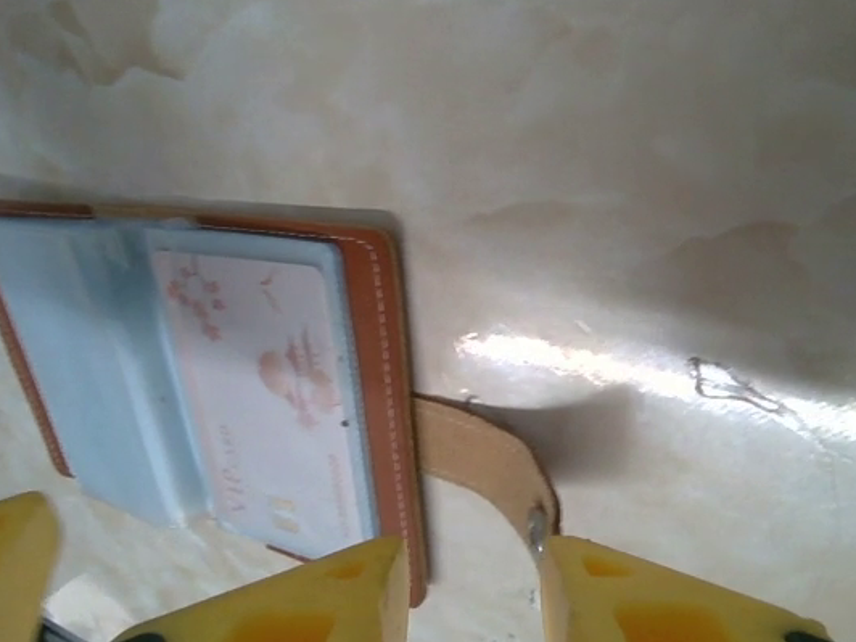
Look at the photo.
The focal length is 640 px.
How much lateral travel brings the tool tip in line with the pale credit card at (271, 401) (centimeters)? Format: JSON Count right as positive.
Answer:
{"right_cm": -5.2}
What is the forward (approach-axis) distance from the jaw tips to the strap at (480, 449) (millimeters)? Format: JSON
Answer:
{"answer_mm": 52}
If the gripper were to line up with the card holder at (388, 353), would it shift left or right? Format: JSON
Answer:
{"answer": "left"}
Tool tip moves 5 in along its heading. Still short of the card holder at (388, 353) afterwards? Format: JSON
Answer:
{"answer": false}
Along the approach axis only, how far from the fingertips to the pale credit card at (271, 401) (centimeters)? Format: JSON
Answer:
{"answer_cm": 6.9}
